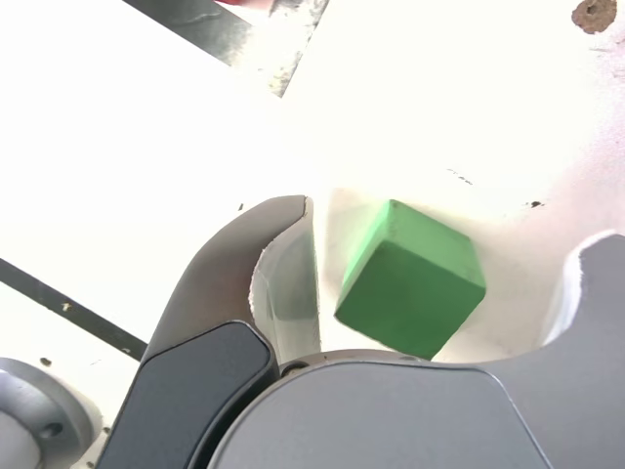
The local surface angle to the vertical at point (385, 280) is 89°.
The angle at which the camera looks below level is 62°.
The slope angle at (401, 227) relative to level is 89°.
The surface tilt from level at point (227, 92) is 0°.
